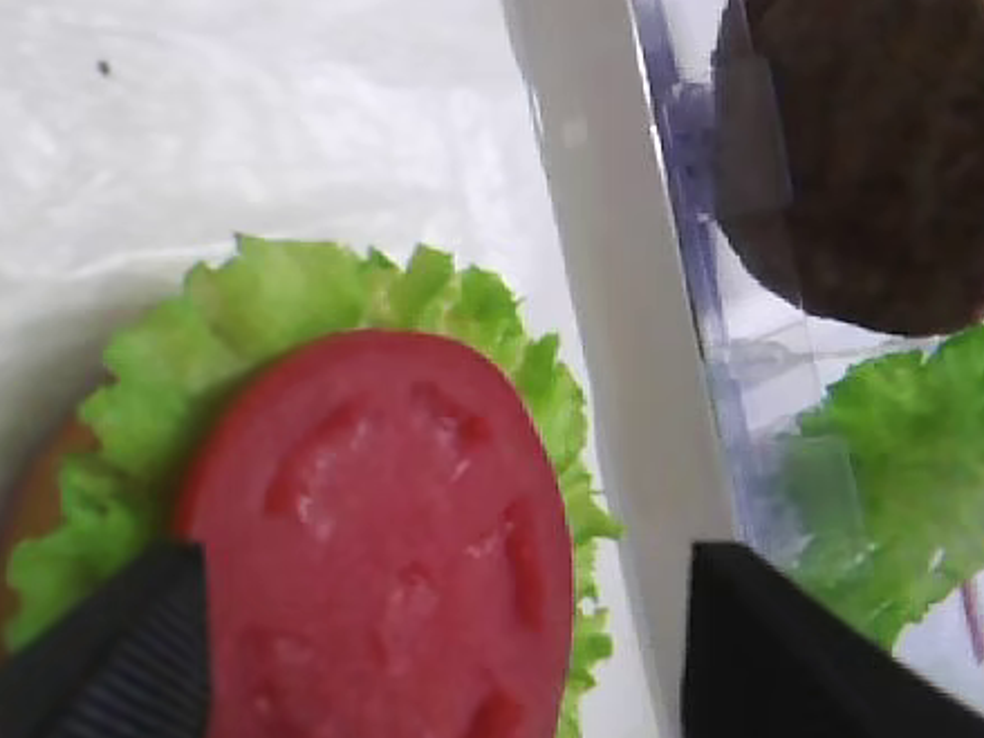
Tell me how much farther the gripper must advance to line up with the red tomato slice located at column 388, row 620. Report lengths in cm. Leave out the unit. 3.3
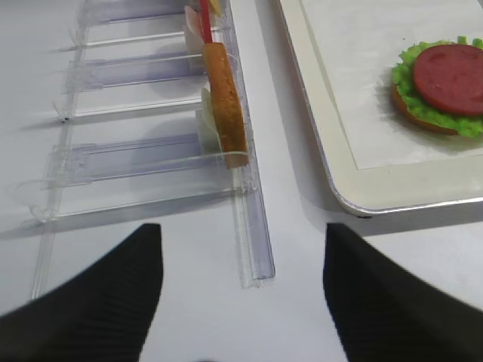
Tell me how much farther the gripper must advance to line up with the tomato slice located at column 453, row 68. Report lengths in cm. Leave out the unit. 24.2
